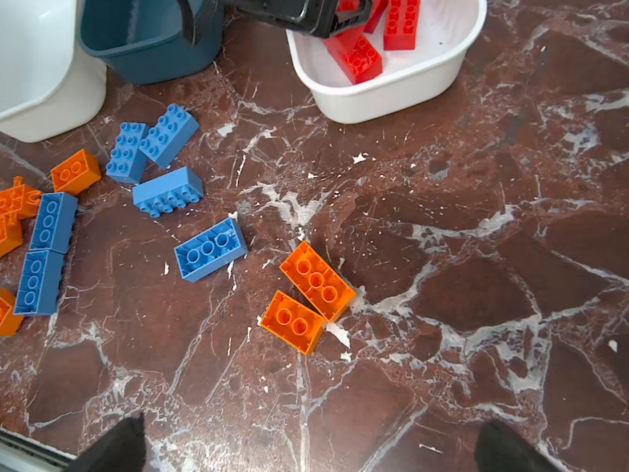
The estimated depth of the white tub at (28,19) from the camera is 20 in.
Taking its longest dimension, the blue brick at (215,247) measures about 3 in.
